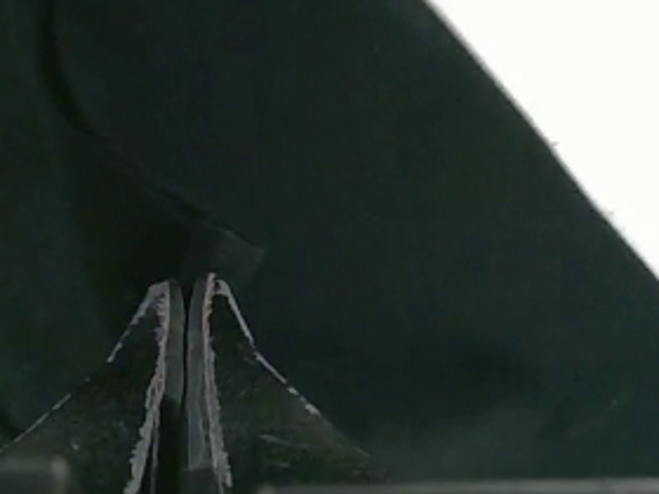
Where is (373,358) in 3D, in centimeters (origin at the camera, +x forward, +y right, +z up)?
(31.8, 1.4, -3.7)

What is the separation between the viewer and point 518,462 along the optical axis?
0.372m

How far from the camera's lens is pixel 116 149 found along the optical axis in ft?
0.781

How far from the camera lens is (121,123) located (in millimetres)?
234

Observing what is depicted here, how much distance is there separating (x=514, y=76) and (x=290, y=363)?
0.114 m

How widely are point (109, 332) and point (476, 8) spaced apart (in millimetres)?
143

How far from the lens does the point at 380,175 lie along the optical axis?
0.903 ft

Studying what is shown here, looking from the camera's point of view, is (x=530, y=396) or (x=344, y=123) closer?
(x=344, y=123)

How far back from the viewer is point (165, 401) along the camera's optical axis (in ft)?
0.313

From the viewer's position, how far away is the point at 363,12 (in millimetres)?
243

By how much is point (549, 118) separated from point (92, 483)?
0.817 ft

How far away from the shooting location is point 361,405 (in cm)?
32.8

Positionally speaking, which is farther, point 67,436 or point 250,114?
point 250,114

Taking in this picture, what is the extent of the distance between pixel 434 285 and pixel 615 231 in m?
0.066

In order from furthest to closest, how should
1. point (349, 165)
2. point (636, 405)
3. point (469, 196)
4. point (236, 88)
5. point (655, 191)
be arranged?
point (636, 405) → point (655, 191) → point (469, 196) → point (349, 165) → point (236, 88)

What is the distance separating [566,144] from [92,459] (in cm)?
25.3

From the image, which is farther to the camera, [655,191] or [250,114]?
[655,191]

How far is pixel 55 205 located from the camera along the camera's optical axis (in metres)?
0.243

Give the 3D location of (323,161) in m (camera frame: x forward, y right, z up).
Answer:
(0.265, -0.002, 0.025)

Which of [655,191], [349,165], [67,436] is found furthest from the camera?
[655,191]

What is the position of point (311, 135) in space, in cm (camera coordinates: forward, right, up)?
(25.9, -0.5, 3.1)

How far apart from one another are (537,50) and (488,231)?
58 mm

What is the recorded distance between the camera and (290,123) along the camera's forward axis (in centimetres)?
25.4
